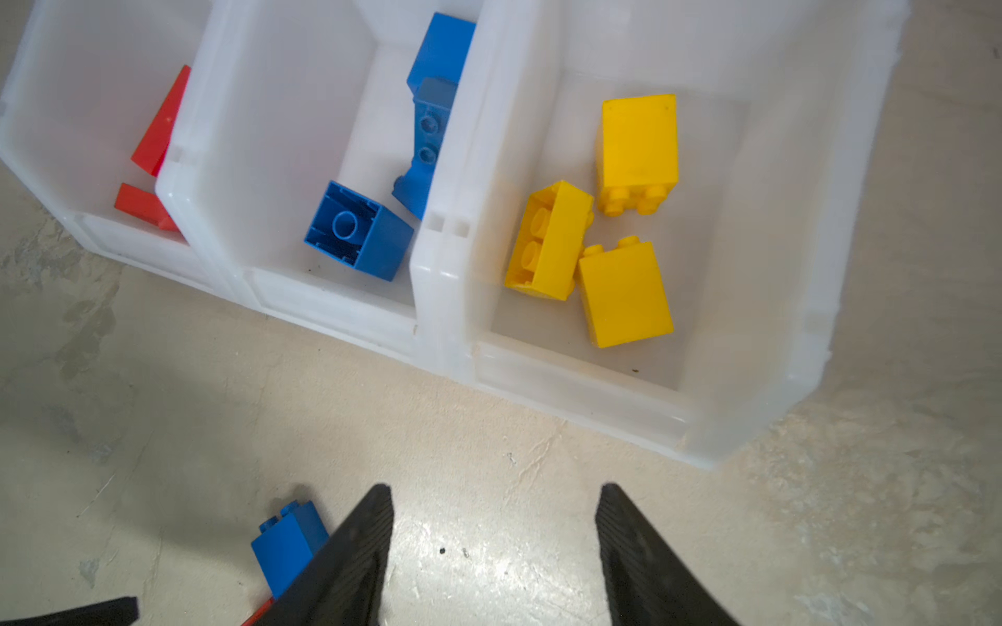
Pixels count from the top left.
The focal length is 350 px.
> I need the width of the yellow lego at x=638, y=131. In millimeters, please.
Probably around 36 millimeters.
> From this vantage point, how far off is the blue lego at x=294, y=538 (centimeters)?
Looks like 19.7 centimeters.
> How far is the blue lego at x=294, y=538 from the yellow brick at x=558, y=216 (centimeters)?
Straight line: 21.6 centimeters.
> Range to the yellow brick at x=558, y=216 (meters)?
Depth: 0.161 meters.
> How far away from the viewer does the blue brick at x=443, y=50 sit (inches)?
Close to 7.3 inches.
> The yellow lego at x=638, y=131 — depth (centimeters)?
That's 16.1 centimeters.
